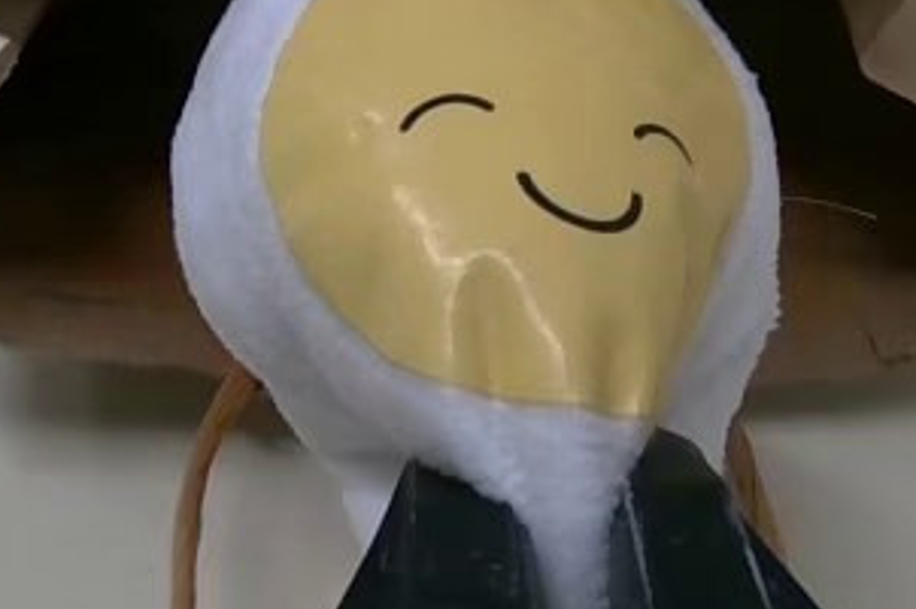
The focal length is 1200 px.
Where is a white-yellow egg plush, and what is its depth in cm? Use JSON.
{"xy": [501, 195], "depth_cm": 8.6}
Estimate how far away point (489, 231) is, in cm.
8.5
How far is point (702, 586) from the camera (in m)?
0.069
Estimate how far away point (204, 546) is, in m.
0.178
